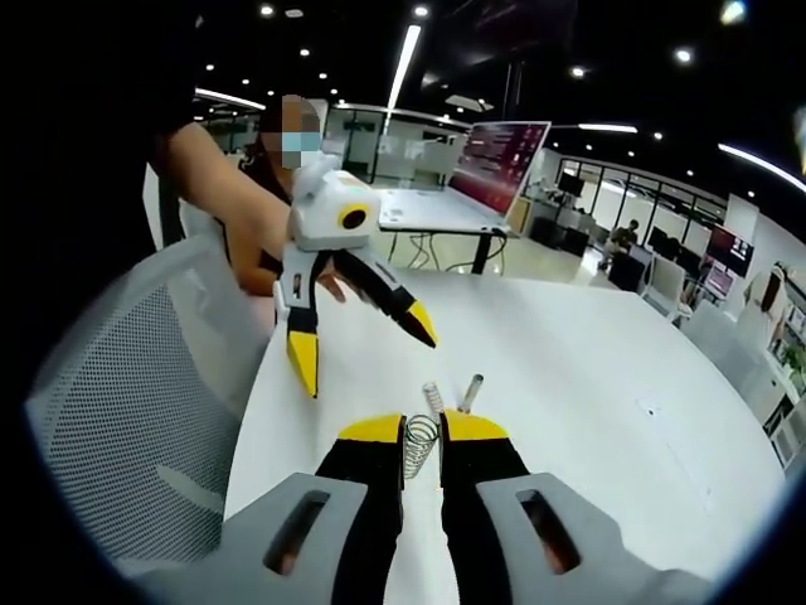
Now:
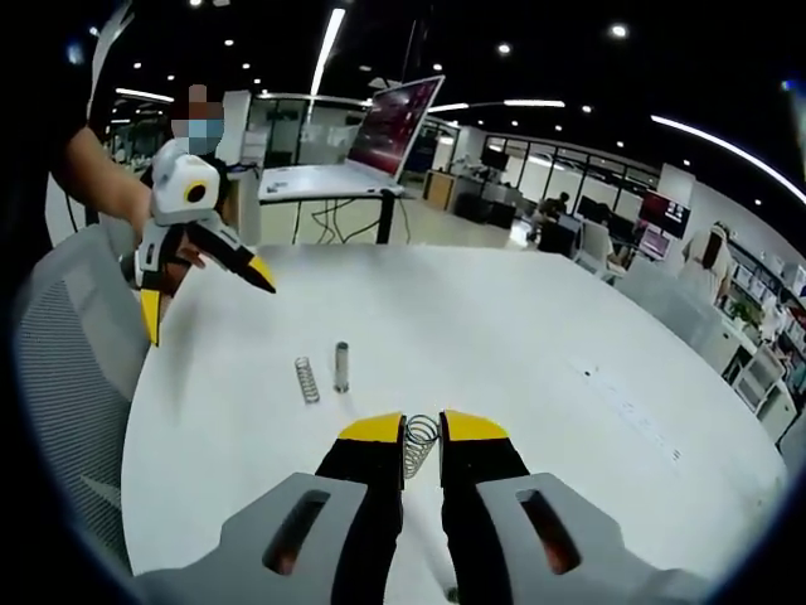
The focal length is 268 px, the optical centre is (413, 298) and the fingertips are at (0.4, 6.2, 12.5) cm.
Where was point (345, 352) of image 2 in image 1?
[479, 382]
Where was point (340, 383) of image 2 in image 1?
[464, 406]
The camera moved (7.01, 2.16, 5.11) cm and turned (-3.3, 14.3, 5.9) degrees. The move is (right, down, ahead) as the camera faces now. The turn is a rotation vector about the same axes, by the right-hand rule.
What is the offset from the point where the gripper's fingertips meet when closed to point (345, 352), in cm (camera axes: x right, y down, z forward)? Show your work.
Same point in image 1: (479, 382)
Lens distortion: too large to triangulate
Depth ≈ 22.7 cm
Right of the camera ≈ -5.9 cm
Down from the camera ≈ 4.7 cm
From the fingertips = (right, down, depth) − fingertips = (-5.9, 4.7, 22.7) − (0.4, 6.2, 12.5) = (-6.3, -1.5, 10.2) cm
Between the fingers? no
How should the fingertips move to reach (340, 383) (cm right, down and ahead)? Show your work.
Same point in image 1: (464, 406)
Lens distortion: too large to triangulate
Depth ≈ 24.7 cm
Right of the camera ≈ -7.1 cm
Down from the camera ≈ 8.4 cm
From the fingertips = (right, down, depth) − fingertips = (-7.1, 8.4, 24.7) − (0.4, 6.2, 12.5) = (-7.5, 2.2, 12.2) cm
Between the fingers? no
